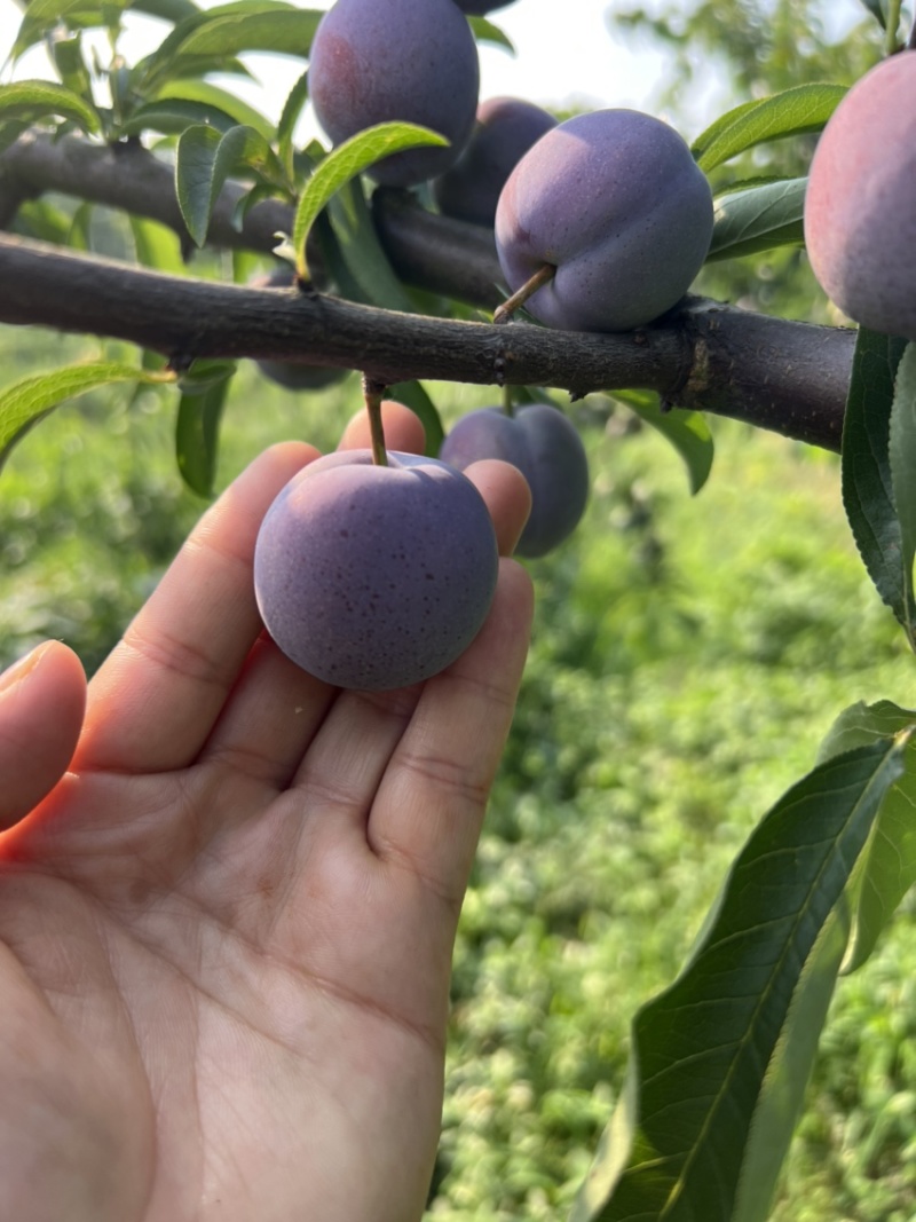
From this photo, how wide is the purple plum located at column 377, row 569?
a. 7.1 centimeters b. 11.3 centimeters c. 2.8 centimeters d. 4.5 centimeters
d
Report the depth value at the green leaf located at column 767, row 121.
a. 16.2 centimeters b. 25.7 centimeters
b
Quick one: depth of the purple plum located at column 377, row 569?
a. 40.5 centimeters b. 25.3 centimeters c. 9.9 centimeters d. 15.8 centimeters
b
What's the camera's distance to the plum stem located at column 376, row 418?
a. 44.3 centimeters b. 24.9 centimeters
b
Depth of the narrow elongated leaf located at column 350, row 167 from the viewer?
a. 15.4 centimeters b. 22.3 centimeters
b
